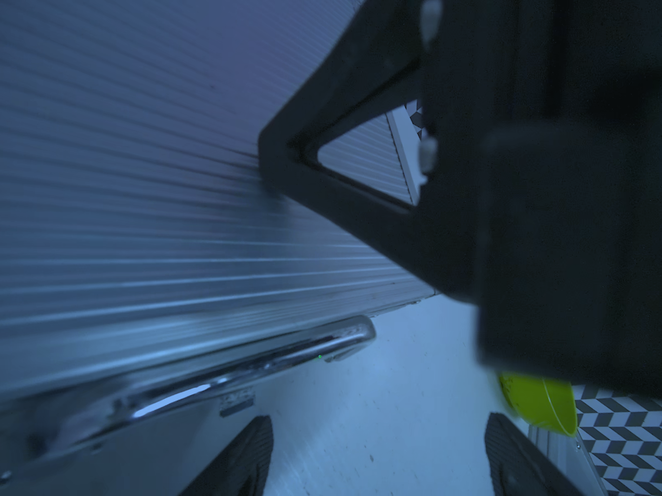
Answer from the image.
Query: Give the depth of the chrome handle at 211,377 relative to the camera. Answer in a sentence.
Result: Measured from the camera, the chrome handle at 211,377 is 7.2 cm away.
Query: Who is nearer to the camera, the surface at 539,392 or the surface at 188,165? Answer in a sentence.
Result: Of the surface at 539,392 and the surface at 188,165, the camera is closer to the surface at 188,165.
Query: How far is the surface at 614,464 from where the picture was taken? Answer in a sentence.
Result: Along the camera's viewing axis, the surface at 614,464 is 45.3 cm out.
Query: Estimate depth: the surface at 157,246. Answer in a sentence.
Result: From the viewpoint of this photo, the surface at 157,246 is 7.1 cm away.
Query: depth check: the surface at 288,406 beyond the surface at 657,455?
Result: nope
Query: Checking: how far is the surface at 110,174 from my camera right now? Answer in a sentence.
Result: The estimated depth of the surface at 110,174 from the camera is 7.1 cm.
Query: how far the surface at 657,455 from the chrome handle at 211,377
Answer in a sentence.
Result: The estimated distance from the chrome handle at 211,377 to the surface at 657,455 is 76.0 cm.
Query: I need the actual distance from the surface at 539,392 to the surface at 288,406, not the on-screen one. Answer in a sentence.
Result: The actual distance between the surface at 539,392 and the surface at 288,406 is close to 27.2 cm.
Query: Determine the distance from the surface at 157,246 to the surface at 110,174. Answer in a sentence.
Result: A straight line from the surface at 157,246 to the surface at 110,174 would be 1.9 cm long.
